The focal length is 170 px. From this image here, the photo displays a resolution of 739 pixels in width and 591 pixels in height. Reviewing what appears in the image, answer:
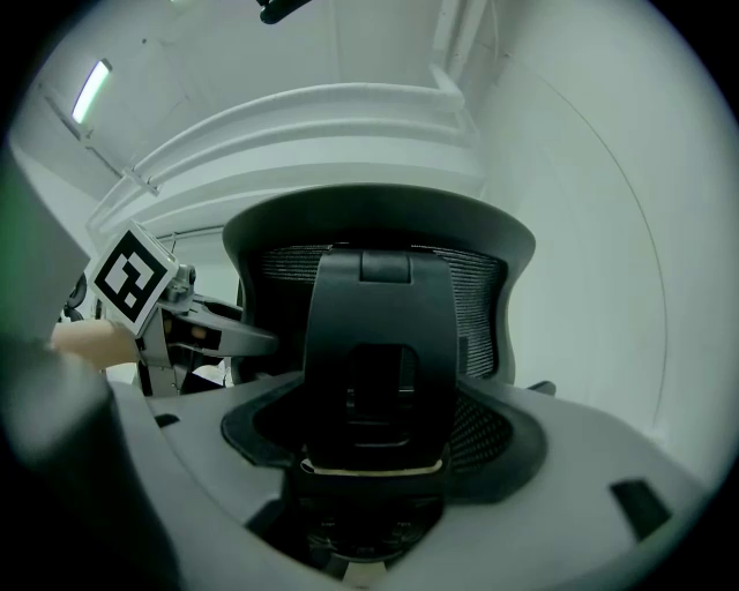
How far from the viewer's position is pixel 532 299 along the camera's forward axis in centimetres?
67.9

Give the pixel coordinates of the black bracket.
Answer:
[375, 345]

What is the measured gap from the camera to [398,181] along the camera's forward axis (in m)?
0.976

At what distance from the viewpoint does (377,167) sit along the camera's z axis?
907 millimetres

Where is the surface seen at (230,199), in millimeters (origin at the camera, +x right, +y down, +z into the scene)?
(-1034, -669, 976)

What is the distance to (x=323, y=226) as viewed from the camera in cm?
11.3

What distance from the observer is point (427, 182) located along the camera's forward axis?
3.179 ft

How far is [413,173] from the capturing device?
3.029ft

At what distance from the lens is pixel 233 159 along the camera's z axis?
0.840 metres

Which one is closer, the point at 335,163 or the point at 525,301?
the point at 525,301

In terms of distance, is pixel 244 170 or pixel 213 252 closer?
pixel 244 170

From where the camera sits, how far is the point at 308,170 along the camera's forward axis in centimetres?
91.9

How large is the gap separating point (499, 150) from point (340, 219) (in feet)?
4.601

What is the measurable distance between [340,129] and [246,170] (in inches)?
28.28

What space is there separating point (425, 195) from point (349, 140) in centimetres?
117.1

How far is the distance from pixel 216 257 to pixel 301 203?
1.561 m

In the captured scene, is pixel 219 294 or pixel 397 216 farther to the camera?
pixel 219 294

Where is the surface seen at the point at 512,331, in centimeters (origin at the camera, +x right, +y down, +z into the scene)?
(76.2, 22.5, 78.4)
